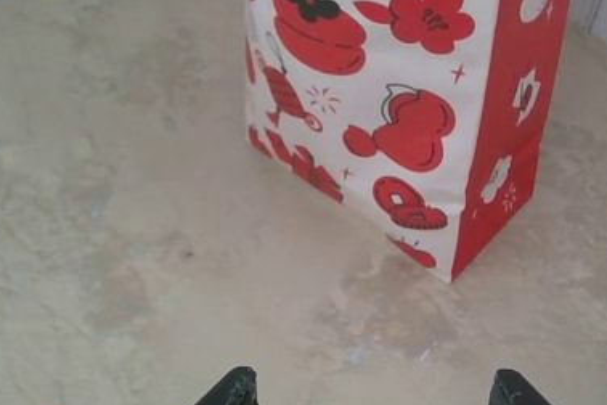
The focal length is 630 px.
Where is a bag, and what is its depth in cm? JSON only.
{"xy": [408, 7], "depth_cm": 29.2}
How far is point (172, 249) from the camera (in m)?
0.447
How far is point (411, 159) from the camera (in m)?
0.367
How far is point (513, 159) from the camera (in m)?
0.417
